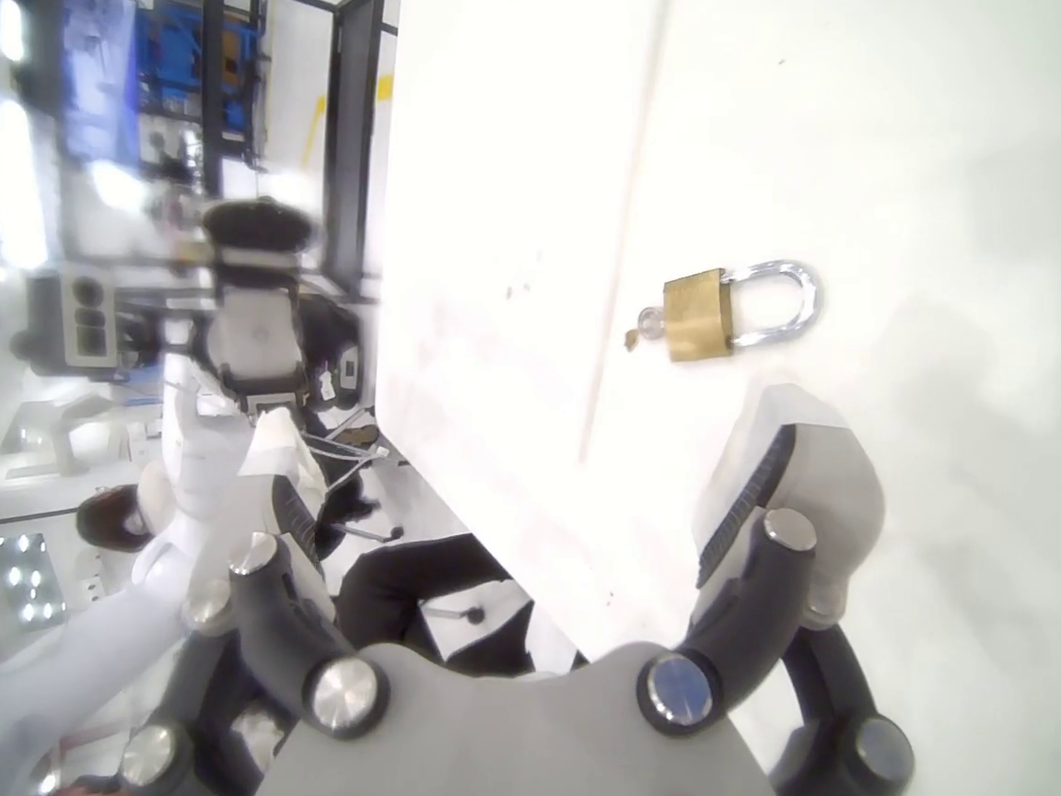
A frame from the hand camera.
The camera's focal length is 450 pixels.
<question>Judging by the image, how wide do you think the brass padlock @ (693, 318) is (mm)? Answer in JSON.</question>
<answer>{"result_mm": 44}</answer>
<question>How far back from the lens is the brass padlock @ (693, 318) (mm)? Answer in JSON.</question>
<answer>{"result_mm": 232}</answer>
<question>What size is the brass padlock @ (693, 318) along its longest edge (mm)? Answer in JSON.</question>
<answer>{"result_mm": 99}</answer>
